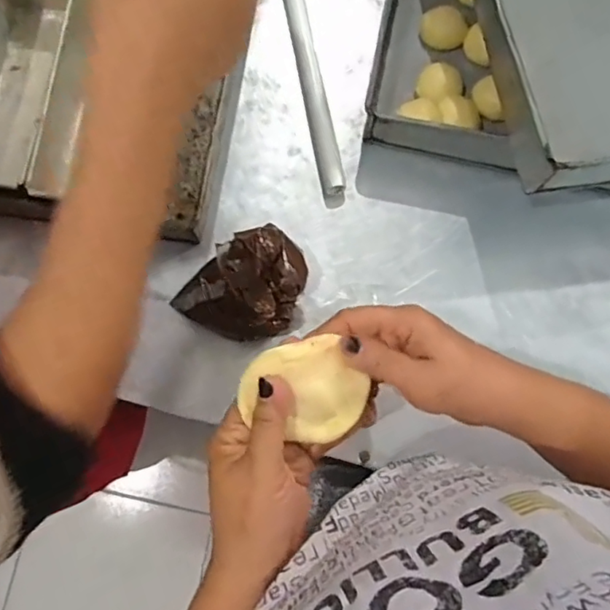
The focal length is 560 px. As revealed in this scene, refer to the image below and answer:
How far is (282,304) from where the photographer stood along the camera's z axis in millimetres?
484

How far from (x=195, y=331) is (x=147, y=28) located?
298 mm

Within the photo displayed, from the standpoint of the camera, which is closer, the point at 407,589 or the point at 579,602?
the point at 579,602

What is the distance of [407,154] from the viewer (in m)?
0.538

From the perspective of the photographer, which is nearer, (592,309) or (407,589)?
(407,589)

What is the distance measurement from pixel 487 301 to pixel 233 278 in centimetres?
22.9

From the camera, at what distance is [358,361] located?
0.336 meters

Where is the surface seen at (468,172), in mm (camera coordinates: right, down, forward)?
(154, -126, 534)

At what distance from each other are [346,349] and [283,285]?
0.511 feet

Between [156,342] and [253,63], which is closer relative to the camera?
[156,342]

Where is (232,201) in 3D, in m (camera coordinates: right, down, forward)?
(-0.071, -0.101, 0.534)

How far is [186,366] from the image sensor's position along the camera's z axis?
0.500 meters

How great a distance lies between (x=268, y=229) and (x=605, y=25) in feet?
1.206

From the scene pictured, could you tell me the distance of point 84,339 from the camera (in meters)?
0.303

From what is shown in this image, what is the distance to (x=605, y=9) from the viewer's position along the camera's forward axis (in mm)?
521

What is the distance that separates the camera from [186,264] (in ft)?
1.670

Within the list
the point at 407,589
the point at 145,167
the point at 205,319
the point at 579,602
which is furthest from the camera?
the point at 205,319

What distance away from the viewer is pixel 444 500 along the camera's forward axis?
282 millimetres

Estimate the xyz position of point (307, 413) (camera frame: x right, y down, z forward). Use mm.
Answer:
(0, 66, 352)

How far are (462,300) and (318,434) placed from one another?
9.08 inches

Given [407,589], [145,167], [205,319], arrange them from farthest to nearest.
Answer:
[205,319] > [145,167] > [407,589]

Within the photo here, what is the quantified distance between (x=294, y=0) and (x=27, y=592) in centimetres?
132.2

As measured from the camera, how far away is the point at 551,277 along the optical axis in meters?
0.527
